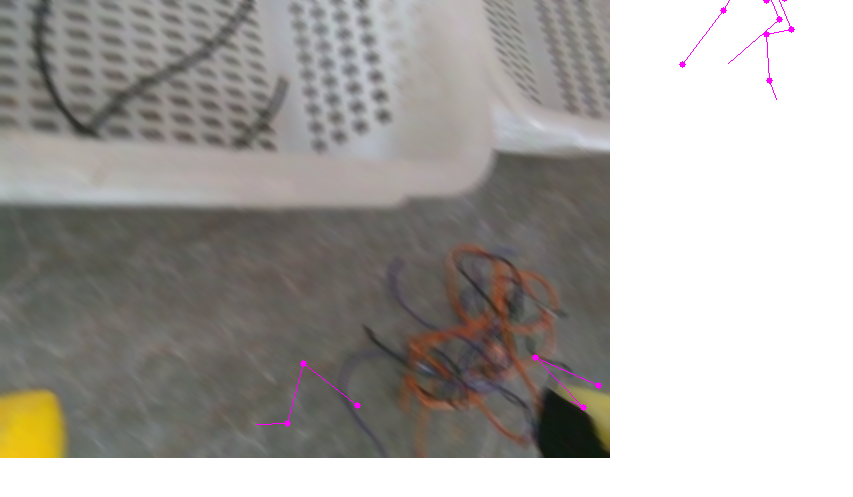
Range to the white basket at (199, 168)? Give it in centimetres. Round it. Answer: 15 cm, roughly.
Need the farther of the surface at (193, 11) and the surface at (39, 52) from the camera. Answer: The surface at (193, 11) sits farther back.
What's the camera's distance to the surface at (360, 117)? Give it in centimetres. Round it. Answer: Somewhere near 27 cm.
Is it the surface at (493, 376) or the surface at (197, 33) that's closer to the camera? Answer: The surface at (197, 33) sits closer.
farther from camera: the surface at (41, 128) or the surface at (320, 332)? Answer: My answer is the surface at (320, 332).
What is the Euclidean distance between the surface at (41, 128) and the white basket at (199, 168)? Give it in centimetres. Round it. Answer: I get 12 cm.
